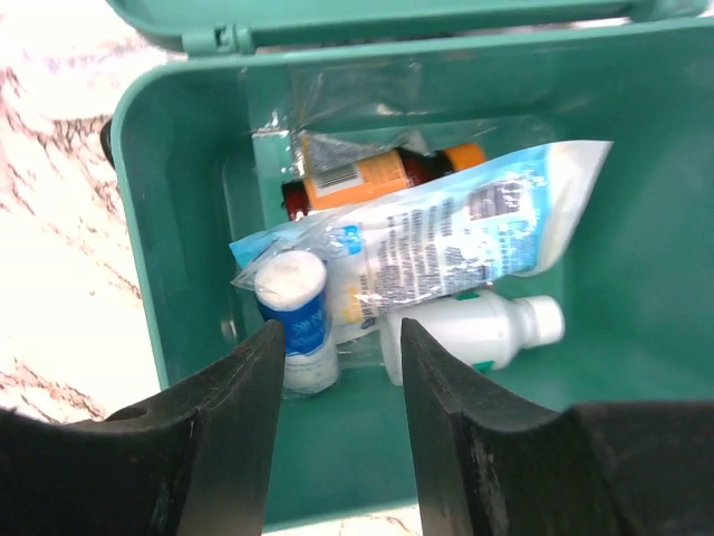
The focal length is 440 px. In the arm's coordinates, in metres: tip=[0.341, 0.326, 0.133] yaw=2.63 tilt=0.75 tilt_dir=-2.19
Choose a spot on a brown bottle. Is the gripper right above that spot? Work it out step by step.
Brown bottle: at (373, 178)
Going straight down, the gripper lands at: (333, 293)
Offset right in the picture ≈ 0.019 m
Offset up in the picture ≈ 0.054 m
Picture right, in the arm's axes = (cos(yaw), sin(yaw)) = (cos(2.63), sin(2.63)) = (-0.872, 0.490)
Picture up, in the arm's axes = (-sin(yaw), cos(yaw)) = (-0.490, -0.872)
Move = offset right · picture right + offset up · picture up = 0.019 · (-0.872, 0.490) + 0.054 · (-0.490, -0.872) = (-0.043, -0.038) m
New position = tip + move = (0.341, 0.326) + (-0.043, -0.038) = (0.298, 0.288) m
Length of the move = √((-0.043)² + (-0.038)²) = 0.057 m
Lined up (within 0.02 m)? 0.057 ≥ 0.02, so no
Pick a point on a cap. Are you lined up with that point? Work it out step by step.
Cap: at (466, 155)
Going straight down, the gripper lands at: (333, 293)
Offset right in the picture ≈ 0.067 m
Offset up in the picture ≈ 0.066 m
Picture right, in the arm's axes = (cos(yaw), sin(yaw)) = (cos(2.63), sin(2.63)) = (-0.872, 0.490)
Picture up, in the arm's axes = (-sin(yaw), cos(yaw)) = (-0.490, -0.872)
Move = offset right · picture right + offset up · picture up = 0.067 · (-0.872, 0.490) + 0.066 · (-0.490, -0.872) = (-0.091, -0.025) m
New position = tip + move = (0.341, 0.326) + (-0.091, -0.025) = (0.250, 0.301) m
Length of the move = √((-0.091)² + (-0.025)²) = 0.094 m
Lined up (within 0.02 m)? 0.094 ≥ 0.02, so no
